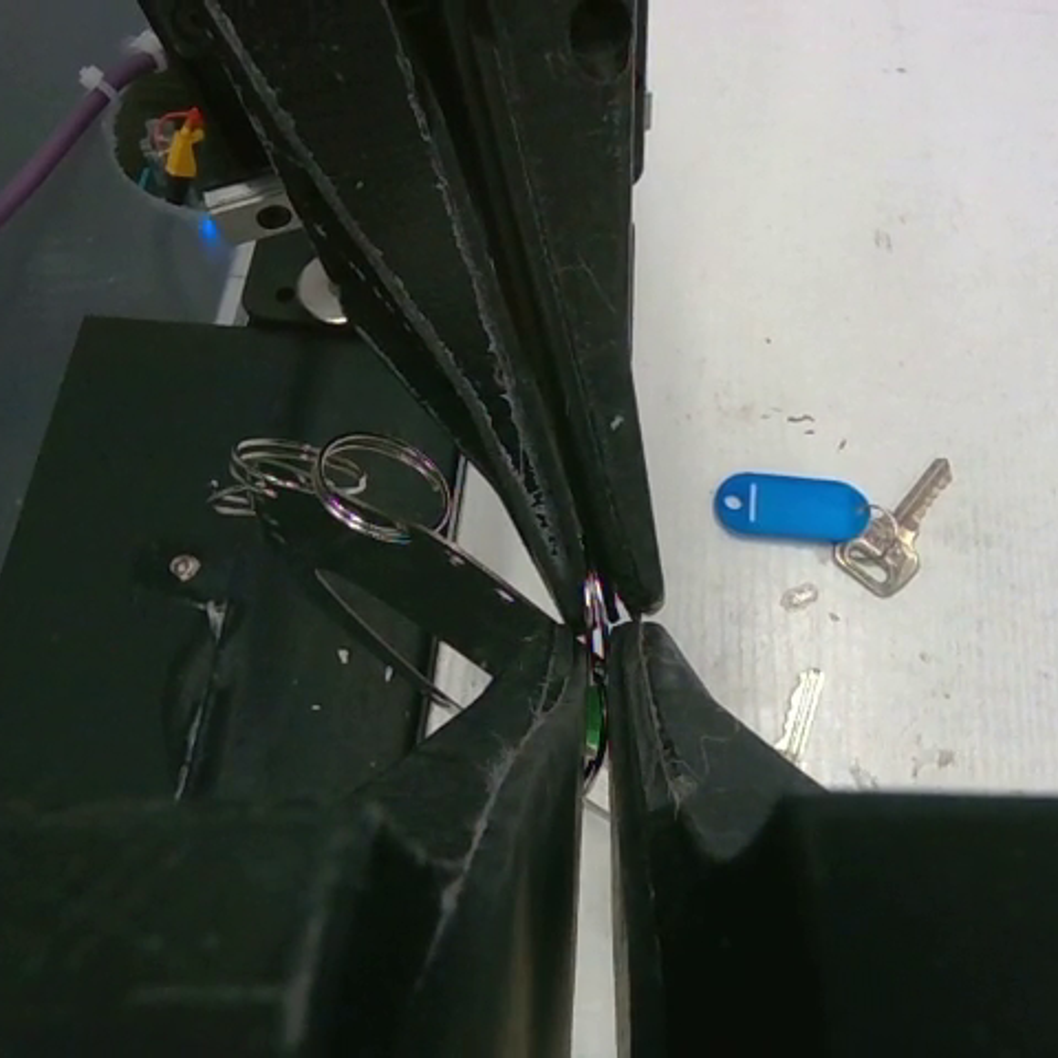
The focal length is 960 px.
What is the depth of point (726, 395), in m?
0.324
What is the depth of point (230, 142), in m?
0.155
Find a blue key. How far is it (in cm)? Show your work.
Position in the image: (768, 505)
Edge pixels: (714, 500), (868, 515)
Span in the image = sqrt((868 - 714)**2 + (515 - 500)**2) = 155 px
True span ~ 4.9 cm
Depth = focal length * true span / span in the image = 960 * 4.9 / 155 = 30.3 cm
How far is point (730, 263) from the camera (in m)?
0.345
